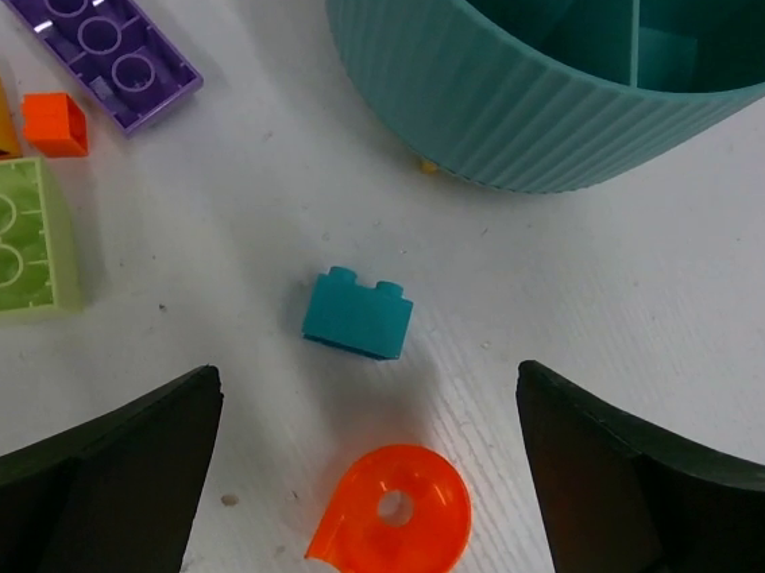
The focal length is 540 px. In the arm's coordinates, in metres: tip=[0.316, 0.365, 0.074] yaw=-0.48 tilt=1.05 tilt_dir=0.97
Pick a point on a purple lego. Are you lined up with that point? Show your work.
Purple lego: at (89, 23)
Where the gripper would land if lowered straight down: (348, 380)
Offset right in the picture ~ -0.087 m
Offset up in the picture ~ 0.114 m
Picture right, in the arm's axes = (cos(yaw), sin(yaw)) = (cos(-0.48), sin(-0.48)) = (0.887, -0.462)
Picture up, in the arm's axes = (-sin(yaw), cos(yaw)) = (0.462, 0.887)
Move = offset right * picture right + offset up * picture up = -0.087 * (0.887, -0.462) + 0.114 * (0.462, 0.887) = (-0.025, 0.141) m
New position = tip + move = (0.316, 0.365) + (-0.025, 0.141) = (0.291, 0.506) m
Distance to move = sqrt((-0.025)**2 + 0.141**2) = 0.143 m
Lined up (within 0.02 m)? 0.143 >= 0.02, so no
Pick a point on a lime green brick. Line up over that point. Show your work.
Lime green brick: at (14, 250)
Where the gripper would land if lowered straight down: (348, 380)
Offset right in the picture ~ -0.104 m
Offset up in the picture ~ 0.039 m
Picture right, in the arm's axes = (cos(yaw), sin(yaw)) = (cos(-0.48), sin(-0.48)) = (0.887, -0.462)
Picture up, in the arm's axes = (-sin(yaw), cos(yaw)) = (0.462, 0.887)
Move = offset right * picture right + offset up * picture up = -0.104 * (0.887, -0.462) + 0.039 * (0.462, 0.887) = (-0.074, 0.083) m
New position = tip + move = (0.316, 0.365) + (-0.074, 0.083) = (0.242, 0.448) m
Distance to move = sqrt((-0.074)**2 + 0.083**2) = 0.111 m
Lined up already (within 0.02 m)? 0.111 >= 0.02, so no
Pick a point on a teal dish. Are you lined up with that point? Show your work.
Teal dish: at (533, 86)
Where the gripper would land if lowered straight down: (348, 380)
Offset right in the picture ~ 0.031 m
Offset up in the picture ~ 0.064 m
Picture right, in the arm's axes = (cos(yaw), sin(yaw)) = (cos(-0.48), sin(-0.48)) = (0.887, -0.462)
Picture up, in the arm's axes = (-sin(yaw), cos(yaw)) = (0.462, 0.887)
Move = offset right * picture right + offset up * picture up = 0.031 * (0.887, -0.462) + 0.064 * (0.462, 0.887) = (0.057, 0.042) m
New position = tip + move = (0.316, 0.365) + (0.057, 0.042) = (0.373, 0.407) m
Distance to move = sqrt(0.057**2 + 0.042**2) = 0.071 m
Lined up (within 0.02 m)? 0.071 >= 0.02, so no
